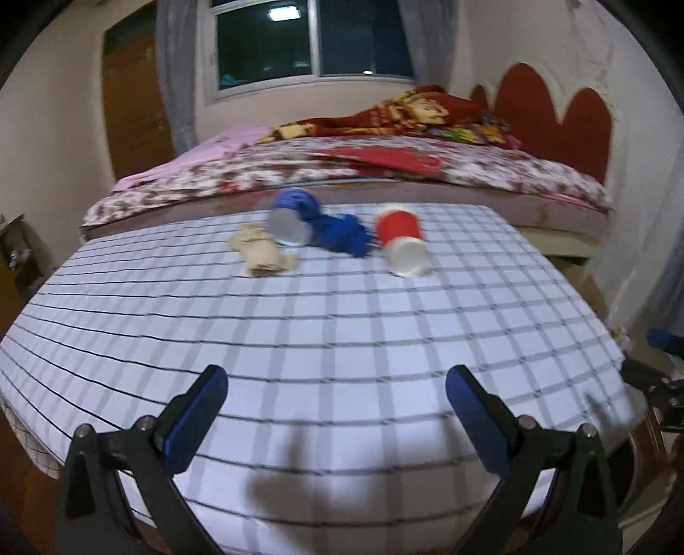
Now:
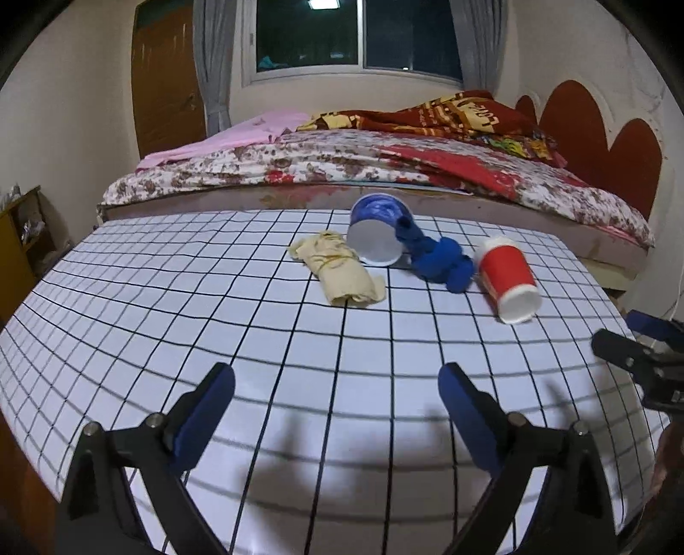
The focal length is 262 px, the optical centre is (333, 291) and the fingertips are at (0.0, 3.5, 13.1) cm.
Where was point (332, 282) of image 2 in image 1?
[250, 258]
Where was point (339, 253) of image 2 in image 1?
[257, 237]
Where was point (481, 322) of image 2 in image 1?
[373, 277]
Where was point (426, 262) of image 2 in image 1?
[328, 236]
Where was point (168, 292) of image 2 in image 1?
[137, 283]
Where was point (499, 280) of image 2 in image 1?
[388, 240]
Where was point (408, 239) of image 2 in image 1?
[309, 219]
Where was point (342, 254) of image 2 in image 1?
[259, 238]
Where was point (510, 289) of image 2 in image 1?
[393, 244]
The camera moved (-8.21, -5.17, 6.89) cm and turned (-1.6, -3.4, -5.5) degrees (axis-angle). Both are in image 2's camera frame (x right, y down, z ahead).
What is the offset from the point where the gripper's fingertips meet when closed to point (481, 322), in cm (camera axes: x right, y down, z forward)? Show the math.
Match in image 1: (373, 277)
Lens distortion: too large to triangulate
Depth ~ 23.7 cm
Right of the camera ~ 15.1 cm
Down from the camera ~ 3.2 cm
From the fingertips = (right, down, depth) - fingertips = (15.1, 3.2, 23.7) - (0.0, 3.5, 13.1) = (15.1, -0.3, 10.6) cm
Between the fingers? no
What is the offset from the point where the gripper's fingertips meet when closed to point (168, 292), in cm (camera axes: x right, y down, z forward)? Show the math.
Match in image 1: (137, 283)
Lens distortion: too large to triangulate
Depth ~ 27.9 cm
Right of the camera ~ -20.5 cm
Down from the camera ~ 0.2 cm
From the fingertips = (right, down, depth) - fingertips = (-20.5, 0.2, 27.9) - (0.0, 3.5, 13.1) = (-20.5, -3.3, 14.8) cm
Between the fingers? no
